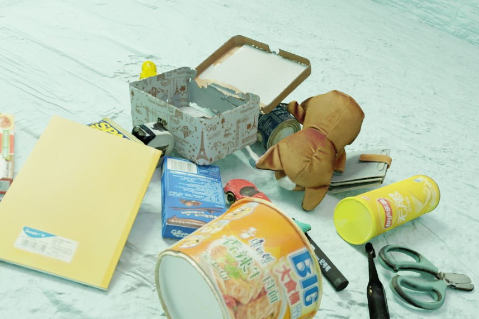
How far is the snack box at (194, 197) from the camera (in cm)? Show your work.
Edges: (177, 157), (177, 239)
Physical size across the view ≈ 11.3 cm
Apparent size = 239 - 157 = 82 px
Focal length ≈ 510 px
Depth = focal length × physical size / apparent size = 510 × 11.3 / 82 = 70.3 cm
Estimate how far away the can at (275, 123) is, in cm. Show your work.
Edges: (255, 142), (295, 118)
Physical size across the view ≈ 8.2 cm
Apparent size = √((295 - 255)² + (142 - 118)²) = 47 px
Depth = focal length × physical size / apparent size = 510 × 8.2 / 47 = 89.0 cm
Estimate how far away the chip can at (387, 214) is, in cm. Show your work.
Edges: (335, 226), (440, 193)
Physical size across the view ≈ 17.6 cm
Apparent size = √((440 - 335)² + (226 - 193)²) = 110 px
Depth = focal length × physical size / apparent size = 510 × 17.6 / 110 = 81.6 cm
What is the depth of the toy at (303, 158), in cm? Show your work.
Edges: (358, 104), (302, 207)
Physical size across the view ≈ 18.9 cm
Apparent size = √((358 - 302)² + (207 - 104)²) = 117 px
Depth = focal length × physical size / apparent size = 510 × 18.9 / 117 = 82.4 cm
